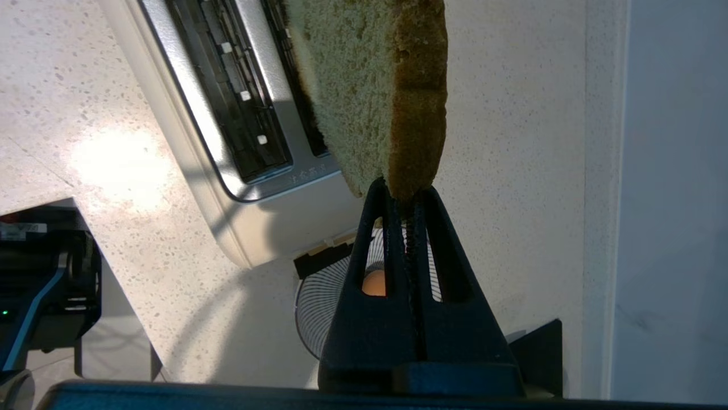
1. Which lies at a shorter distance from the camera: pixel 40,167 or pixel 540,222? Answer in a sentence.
Pixel 40,167 is closest.
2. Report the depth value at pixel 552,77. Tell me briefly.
Estimated at 446 mm.
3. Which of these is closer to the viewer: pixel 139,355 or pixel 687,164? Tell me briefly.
Pixel 687,164, it seems.
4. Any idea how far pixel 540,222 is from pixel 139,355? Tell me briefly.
Somewhere around 1009 mm.
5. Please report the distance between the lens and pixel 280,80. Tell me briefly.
About 192 mm.
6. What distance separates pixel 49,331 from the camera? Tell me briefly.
Around 909 mm.
